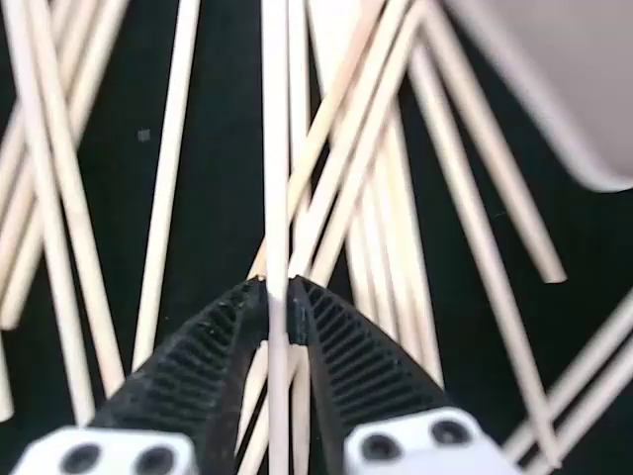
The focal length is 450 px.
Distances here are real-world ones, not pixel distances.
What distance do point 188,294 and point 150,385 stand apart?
2.35 inches

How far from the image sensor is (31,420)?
14.8 cm

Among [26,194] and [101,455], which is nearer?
[101,455]

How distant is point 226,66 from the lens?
143 mm

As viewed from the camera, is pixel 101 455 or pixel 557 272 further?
pixel 557 272

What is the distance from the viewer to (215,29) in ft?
0.467

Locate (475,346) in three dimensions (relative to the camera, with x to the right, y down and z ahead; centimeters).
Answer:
(5.7, 4.0, 15.5)

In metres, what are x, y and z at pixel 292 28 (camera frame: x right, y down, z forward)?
(-0.006, -0.063, 0.141)

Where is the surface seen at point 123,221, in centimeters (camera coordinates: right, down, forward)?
(-6.0, -0.3, 14.5)

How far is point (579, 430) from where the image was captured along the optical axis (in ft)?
0.526

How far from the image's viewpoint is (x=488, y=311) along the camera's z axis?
0.155 metres

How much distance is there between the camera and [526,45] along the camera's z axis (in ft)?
0.468

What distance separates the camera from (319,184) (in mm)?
147

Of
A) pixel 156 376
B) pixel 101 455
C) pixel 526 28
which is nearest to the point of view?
pixel 101 455

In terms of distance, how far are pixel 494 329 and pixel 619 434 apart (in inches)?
2.51

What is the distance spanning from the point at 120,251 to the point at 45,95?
0.174 ft

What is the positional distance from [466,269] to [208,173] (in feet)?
0.302

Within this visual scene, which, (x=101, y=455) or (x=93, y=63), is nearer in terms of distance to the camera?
(x=101, y=455)

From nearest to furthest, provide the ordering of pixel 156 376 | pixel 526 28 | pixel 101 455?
1. pixel 101 455
2. pixel 156 376
3. pixel 526 28

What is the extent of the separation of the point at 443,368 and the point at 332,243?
5.8 centimetres

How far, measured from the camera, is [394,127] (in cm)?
14.7

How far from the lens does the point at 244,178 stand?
146mm

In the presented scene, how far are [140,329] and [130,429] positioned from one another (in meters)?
0.072
